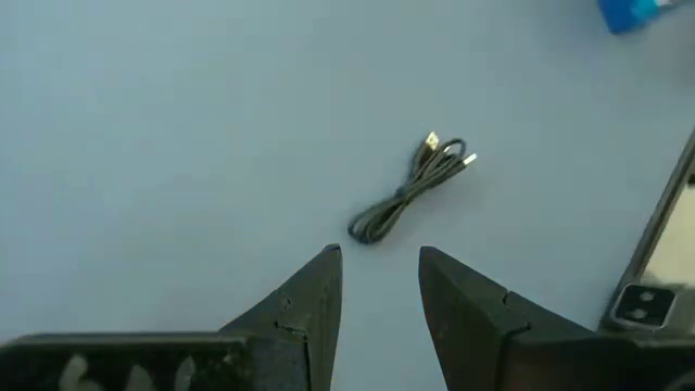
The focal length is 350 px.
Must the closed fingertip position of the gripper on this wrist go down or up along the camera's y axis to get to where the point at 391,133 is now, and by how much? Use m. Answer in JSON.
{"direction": "up", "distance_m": 0.074}

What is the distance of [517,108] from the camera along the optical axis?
32.9cm

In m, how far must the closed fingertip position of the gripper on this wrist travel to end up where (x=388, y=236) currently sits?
0.173

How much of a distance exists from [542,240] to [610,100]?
0.175 metres

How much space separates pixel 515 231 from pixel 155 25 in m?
0.337

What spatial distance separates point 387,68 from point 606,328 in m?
0.288

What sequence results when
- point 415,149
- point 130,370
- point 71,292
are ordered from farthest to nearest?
1. point 415,149
2. point 71,292
3. point 130,370

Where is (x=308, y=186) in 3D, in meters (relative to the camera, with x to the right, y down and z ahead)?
(-0.032, -0.010, 0.272)

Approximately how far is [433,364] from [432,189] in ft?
0.457

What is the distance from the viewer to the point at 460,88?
0.318m

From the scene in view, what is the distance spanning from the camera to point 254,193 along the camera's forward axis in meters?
0.262

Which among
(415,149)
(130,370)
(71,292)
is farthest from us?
(415,149)

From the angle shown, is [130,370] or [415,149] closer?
[130,370]

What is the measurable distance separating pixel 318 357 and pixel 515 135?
1.035ft

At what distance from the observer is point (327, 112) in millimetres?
285

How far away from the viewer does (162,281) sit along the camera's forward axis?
0.783ft

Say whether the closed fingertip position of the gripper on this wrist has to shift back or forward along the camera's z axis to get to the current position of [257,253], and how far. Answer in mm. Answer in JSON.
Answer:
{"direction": "forward", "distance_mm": 146}

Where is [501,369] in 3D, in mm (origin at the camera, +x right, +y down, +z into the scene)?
(26, 30, 61)

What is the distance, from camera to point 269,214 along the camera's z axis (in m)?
0.262

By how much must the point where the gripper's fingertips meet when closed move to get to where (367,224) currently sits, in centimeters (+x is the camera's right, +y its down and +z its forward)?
(0.3, 0.1, 16.4)

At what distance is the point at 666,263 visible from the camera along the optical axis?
32.7cm

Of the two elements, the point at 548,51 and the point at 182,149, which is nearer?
the point at 182,149

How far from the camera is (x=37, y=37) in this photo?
0.798 ft

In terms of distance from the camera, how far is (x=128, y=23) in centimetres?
25.9

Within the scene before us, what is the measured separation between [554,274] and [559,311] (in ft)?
0.106

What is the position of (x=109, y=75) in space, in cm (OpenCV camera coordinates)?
(-17.4, -8.9, 25.0)

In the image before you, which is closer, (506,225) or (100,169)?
(100,169)
